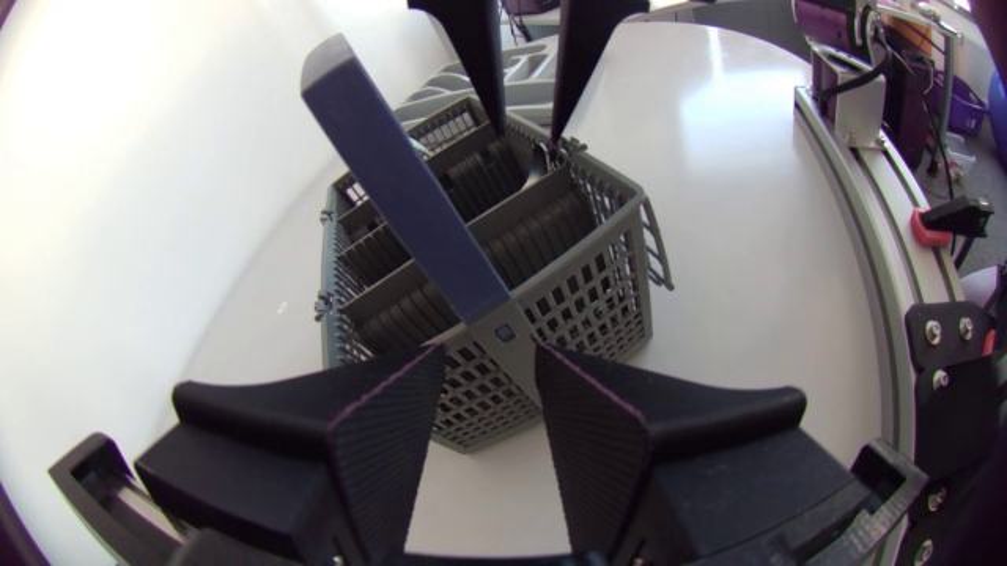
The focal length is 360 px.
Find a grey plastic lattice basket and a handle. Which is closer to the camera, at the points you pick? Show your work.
Grey plastic lattice basket: pixel (564, 230), depth ≈ 18.2 cm
Handle: pixel (340, 95), depth ≈ 6.8 cm
Depths: 6.8 < 18.2
Closer: handle
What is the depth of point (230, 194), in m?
0.581
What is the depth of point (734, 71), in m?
0.365
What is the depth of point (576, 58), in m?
0.124
